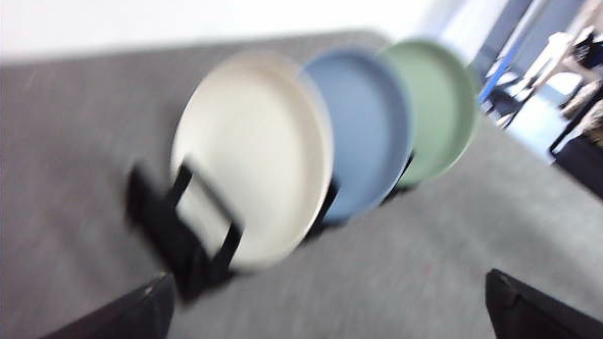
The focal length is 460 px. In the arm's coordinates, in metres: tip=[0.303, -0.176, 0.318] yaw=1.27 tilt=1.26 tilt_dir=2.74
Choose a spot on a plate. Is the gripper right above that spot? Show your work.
Plate: pixel (254, 131)
Where the gripper would land: below the picture
Offset right in the picture ≈ -0.033 m
Offset up in the picture ≈ 0.343 m
Picture right, in the arm's axes = (cos(yaw), sin(yaw)) = (cos(1.27), sin(1.27)) = (0.296, 0.955)
Picture up, in the arm's axes = (-sin(yaw), cos(yaw)) = (-0.955, 0.296)
Move = offset right × picture right + offset up × picture up = -0.033 × (0.296, 0.955) + 0.343 × (-0.955, 0.296) = (-0.337, 0.070) m
Goal = tip + move = (0.303, -0.176) + (-0.337, 0.070) = (-0.034, -0.106) m
Distance to move = √((-0.337)² + 0.070²) = 0.344 m
Lined up (within 0.02 m)? 0.344 ≥ 0.02, so no
